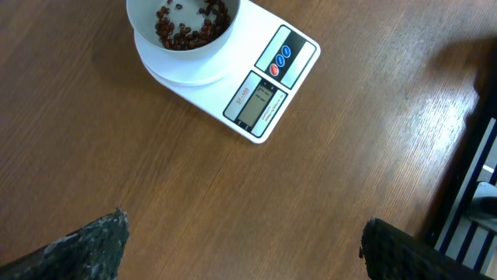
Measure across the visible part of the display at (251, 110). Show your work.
Actual size ≈ 5.2 cm
Opposite edges: (244, 123), (266, 88)
Size in pixels = √((266 − 244)² + (123 − 88)²) = 41 px
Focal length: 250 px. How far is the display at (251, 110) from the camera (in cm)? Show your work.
Depth = focal length × actual size / size in pixels = 250 × 5.2 / 41 = 31.7 cm
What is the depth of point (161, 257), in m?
0.307
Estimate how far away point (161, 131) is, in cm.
32.9
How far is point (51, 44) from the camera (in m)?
0.351
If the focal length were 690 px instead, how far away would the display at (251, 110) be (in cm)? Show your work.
Depth = focal length × actual size / size in pixels = 690 × 5.2 / 41 = 87.5 cm
